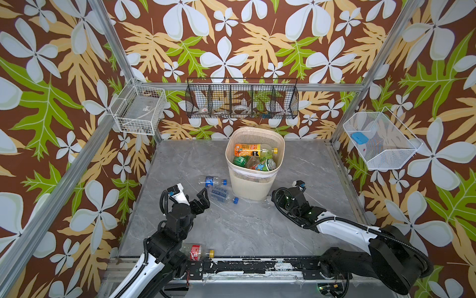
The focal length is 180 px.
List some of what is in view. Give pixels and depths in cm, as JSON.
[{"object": "green bottle yellow cap", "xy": [240, 161], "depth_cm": 89.2}, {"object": "soda water bottle blue cap", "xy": [220, 194], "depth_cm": 92.0}, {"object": "blue item in right basket", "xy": [361, 138], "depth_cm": 87.5}, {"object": "cream slatted plastic bin", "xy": [251, 188], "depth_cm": 93.7}, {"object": "black base rail", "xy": [319, 267], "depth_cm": 74.0}]
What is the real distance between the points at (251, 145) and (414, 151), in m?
0.62
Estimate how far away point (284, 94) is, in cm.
95.7
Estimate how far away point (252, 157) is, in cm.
87.9
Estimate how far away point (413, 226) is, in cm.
68.6
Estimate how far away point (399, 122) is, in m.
0.74
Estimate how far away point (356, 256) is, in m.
0.56
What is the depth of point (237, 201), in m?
0.93
